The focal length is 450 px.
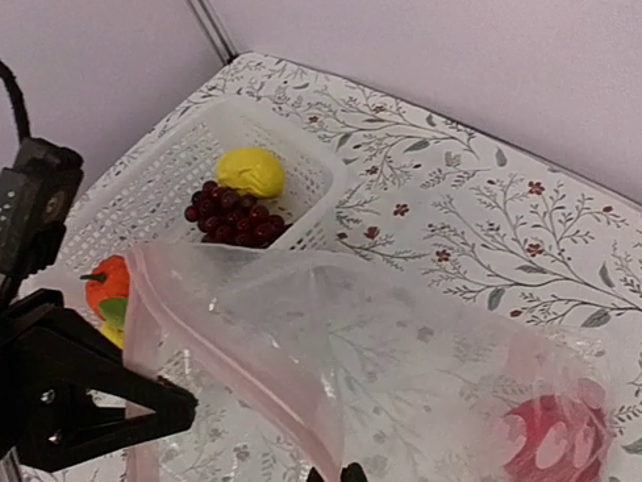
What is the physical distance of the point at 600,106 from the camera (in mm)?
351

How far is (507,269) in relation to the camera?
0.39 meters

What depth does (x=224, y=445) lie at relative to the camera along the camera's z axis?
15.21 inches

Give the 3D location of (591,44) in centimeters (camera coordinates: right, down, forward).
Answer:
(23.1, -17.0, 31.2)

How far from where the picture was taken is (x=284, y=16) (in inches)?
24.64

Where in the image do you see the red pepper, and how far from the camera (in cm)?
[554,452], 28.3 cm

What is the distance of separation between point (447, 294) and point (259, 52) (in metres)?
0.59

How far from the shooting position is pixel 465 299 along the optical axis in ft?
1.28

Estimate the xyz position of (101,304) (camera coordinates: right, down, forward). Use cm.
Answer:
(-23.8, 6.8, 44.5)

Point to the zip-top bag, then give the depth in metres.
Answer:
(407, 370), 0.363 metres

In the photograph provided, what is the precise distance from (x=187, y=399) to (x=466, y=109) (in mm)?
461

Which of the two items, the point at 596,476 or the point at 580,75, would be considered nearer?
the point at 596,476

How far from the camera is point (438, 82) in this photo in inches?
19.93

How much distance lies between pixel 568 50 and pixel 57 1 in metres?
0.73

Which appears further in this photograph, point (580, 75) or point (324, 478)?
point (580, 75)

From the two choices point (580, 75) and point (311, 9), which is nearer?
point (580, 75)

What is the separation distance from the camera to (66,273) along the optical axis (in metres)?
0.51

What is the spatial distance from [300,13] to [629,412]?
624 millimetres

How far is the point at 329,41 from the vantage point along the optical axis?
0.60m
